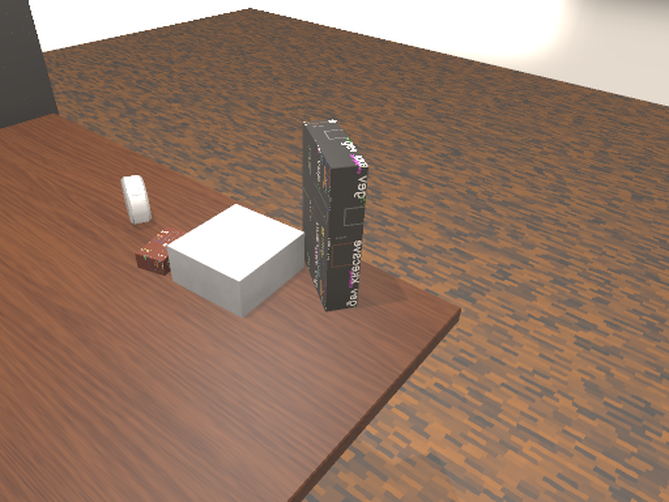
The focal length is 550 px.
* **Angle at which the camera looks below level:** 36°
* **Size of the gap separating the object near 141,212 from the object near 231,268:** 141 millimeters
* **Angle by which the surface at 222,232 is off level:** 0°
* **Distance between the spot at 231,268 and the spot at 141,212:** 272 millimeters
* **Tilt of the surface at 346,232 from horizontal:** 90°
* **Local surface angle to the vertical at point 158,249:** 90°
